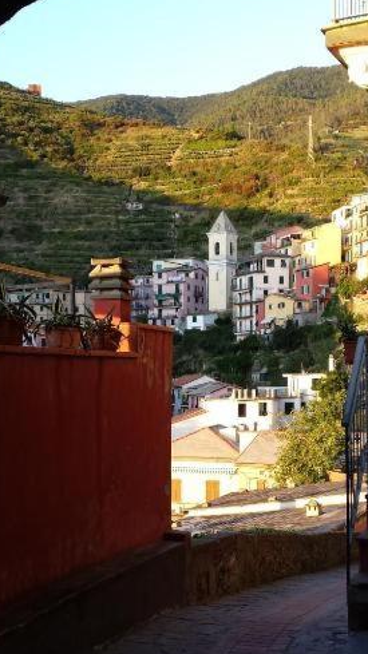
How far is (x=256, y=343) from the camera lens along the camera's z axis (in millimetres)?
62776

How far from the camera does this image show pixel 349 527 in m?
5.58

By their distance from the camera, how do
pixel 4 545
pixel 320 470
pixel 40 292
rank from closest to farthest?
pixel 4 545 < pixel 40 292 < pixel 320 470

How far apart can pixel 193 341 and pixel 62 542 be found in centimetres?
6347

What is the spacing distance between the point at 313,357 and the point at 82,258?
65.4 ft

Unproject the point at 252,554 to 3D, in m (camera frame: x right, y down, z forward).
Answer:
(0.77, 2.55, 9.73)

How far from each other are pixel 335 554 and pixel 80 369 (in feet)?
22.9

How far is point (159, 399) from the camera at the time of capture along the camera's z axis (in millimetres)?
8259

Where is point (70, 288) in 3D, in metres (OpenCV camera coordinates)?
(-1.00, -0.34, 7.74)

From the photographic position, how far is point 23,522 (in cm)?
544

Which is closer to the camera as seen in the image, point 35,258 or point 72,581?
point 72,581

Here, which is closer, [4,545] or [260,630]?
[4,545]

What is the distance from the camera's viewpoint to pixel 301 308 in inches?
2625

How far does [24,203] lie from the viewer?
73.7 metres

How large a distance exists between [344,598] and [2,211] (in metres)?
67.0

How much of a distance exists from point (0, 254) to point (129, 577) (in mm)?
59945

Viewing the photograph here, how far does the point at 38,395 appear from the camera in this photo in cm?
577

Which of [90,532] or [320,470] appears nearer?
[90,532]

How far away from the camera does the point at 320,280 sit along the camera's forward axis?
6858 centimetres

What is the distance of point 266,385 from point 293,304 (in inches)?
581

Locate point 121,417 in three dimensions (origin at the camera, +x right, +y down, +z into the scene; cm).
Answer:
(-52, 75, 725)

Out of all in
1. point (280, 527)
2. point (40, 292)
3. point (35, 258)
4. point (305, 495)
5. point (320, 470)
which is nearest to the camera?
point (40, 292)

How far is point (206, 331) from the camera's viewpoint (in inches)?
2832
